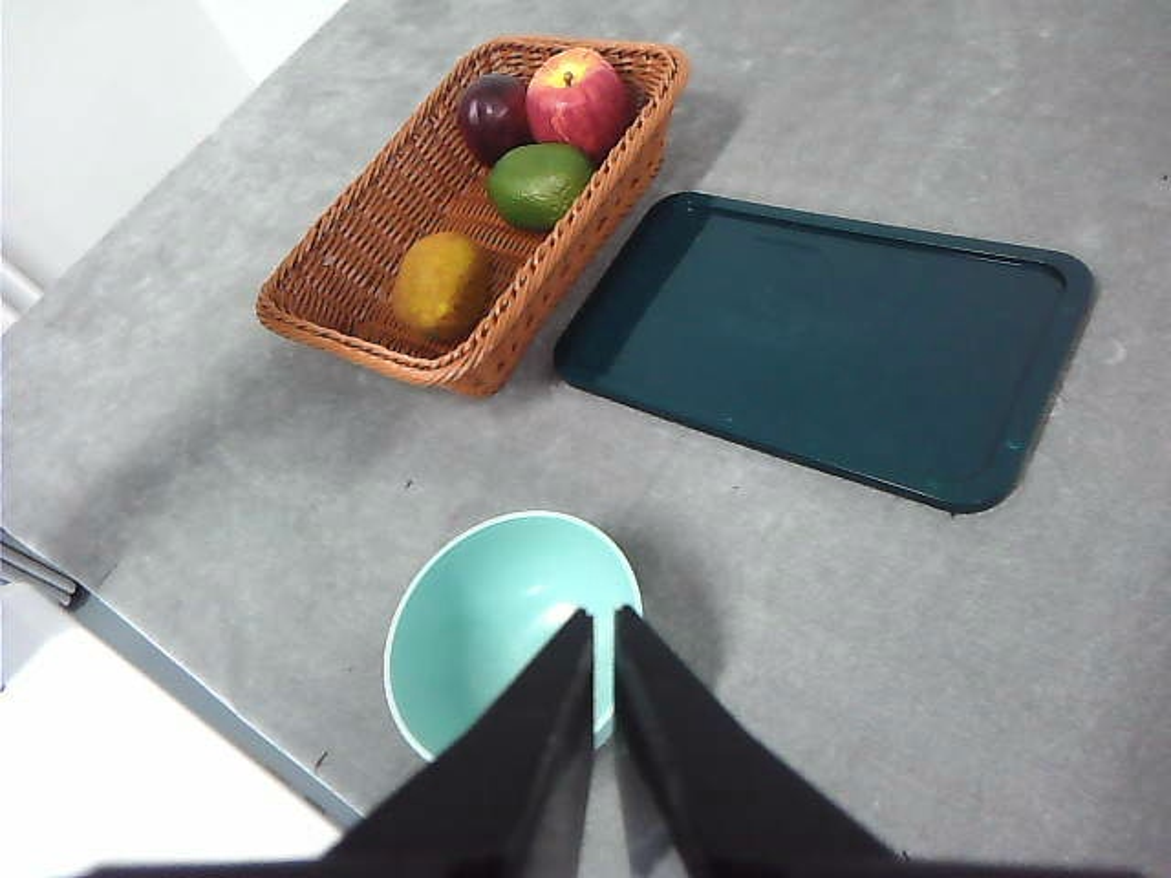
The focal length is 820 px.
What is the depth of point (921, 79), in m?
0.55
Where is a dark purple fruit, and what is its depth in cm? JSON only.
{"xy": [491, 114], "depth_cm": 56.9}
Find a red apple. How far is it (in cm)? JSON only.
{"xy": [577, 101], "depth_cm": 53.2}
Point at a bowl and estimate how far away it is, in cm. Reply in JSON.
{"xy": [496, 631], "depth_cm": 41.2}
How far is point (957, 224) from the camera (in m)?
0.48
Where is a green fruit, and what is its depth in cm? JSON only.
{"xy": [540, 183], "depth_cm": 52.6}
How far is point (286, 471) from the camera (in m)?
0.54
